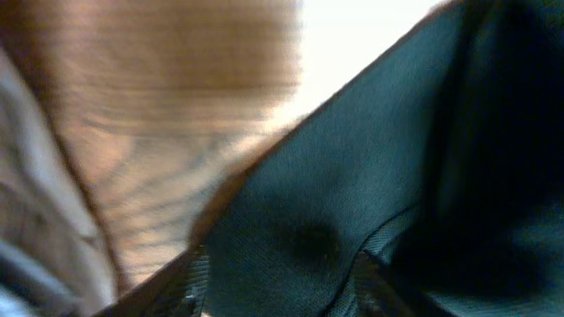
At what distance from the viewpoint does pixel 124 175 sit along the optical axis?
0.127 meters

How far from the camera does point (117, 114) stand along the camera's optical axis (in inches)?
4.60

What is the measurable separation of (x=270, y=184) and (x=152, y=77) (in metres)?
0.064

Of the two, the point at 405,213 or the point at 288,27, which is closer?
the point at 288,27

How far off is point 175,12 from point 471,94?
11.5 cm

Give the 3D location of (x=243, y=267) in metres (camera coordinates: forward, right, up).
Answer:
(0.136, -0.019, -0.051)

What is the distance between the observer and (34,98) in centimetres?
11.1

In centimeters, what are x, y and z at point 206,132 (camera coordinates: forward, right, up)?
(12.0, -3.2, 1.1)

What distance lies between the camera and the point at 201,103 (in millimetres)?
115

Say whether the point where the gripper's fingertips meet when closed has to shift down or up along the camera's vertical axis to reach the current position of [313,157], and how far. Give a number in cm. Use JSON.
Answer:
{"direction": "up", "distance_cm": 3.5}

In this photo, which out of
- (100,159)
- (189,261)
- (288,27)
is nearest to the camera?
(189,261)

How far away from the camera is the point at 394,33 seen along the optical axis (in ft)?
0.344

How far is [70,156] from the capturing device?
124 millimetres

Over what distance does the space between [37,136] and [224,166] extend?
0.234ft

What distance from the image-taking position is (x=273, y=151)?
0.402ft

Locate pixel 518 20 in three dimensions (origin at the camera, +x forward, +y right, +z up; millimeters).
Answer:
(101, 84, 49)

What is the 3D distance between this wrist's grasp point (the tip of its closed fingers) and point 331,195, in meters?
0.039

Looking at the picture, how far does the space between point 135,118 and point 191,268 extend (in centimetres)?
7.0

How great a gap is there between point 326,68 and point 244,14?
0.117 feet

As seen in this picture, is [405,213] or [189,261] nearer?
[189,261]

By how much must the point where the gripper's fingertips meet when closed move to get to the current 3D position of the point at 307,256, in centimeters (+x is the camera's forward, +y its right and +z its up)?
(3.7, 1.2, -1.1)

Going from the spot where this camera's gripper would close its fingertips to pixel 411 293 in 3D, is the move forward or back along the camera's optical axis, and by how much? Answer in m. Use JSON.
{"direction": "back", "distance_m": 0.031}

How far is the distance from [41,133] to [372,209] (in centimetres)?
13.7

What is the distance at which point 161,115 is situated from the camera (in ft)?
0.384

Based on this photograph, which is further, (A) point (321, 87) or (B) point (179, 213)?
(B) point (179, 213)

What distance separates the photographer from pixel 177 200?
0.434 ft

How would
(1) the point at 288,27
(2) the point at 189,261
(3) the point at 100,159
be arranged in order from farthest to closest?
(3) the point at 100,159, (1) the point at 288,27, (2) the point at 189,261
